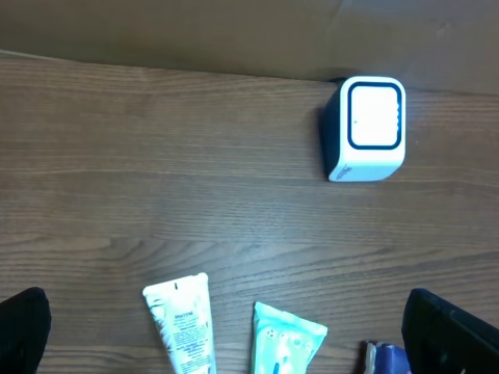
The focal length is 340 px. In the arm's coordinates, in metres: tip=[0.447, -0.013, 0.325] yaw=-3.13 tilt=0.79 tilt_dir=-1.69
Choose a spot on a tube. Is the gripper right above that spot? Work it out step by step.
Tube: pixel (176, 297)
Going straight down, the gripper lands at: (184, 303)
Offset right in the image ≈ -0.009 m
Offset up in the image ≈ 0.006 m
Image right, in the arm's axes = (cos(yaw), sin(yaw)) = (cos(-3.13), sin(-3.13)) = (-1.000, -0.012)
Image up, in the arm's axes = (-sin(yaw), cos(yaw)) = (0.012, -1.000)
Move = offset right × image right + offset up × image up = -0.009 × (-1.000, -0.012) + 0.006 × (0.012, -1.000) = (0.009, -0.006) m
Goal = tip + move = (0.447, -0.013) + (0.009, -0.006) = (0.456, -0.019) m
Distance to move = √(0.009² + (-0.006)²) = 0.011 m
Lined up (within 0.02 m)? 0.011 < 0.02, so yes
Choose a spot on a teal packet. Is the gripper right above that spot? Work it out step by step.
Teal packet: pixel (289, 337)
Going straight down, the gripper lands at: (184, 303)
Offset right in the image ≈ 0.122 m
Offset up in the image ≈ -0.037 m
Image right, in the arm's axes = (cos(yaw), sin(yaw)) = (cos(-3.13), sin(-3.13)) = (-1.000, -0.012)
Image up, in the arm's axes = (-sin(yaw), cos(yaw)) = (0.012, -1.000)
Move = offset right × image right + offset up × image up = 0.122 × (-1.000, -0.012) + (-0.037) × (0.012, -1.000) = (-0.122, 0.036) m
Goal = tip + move = (0.447, -0.013) + (-0.122, 0.036) = (0.325, 0.023) m
Distance to move = √((-0.122)² + 0.036²) = 0.127 m
Lined up (within 0.02 m)? 0.127 ≥ 0.02, so no
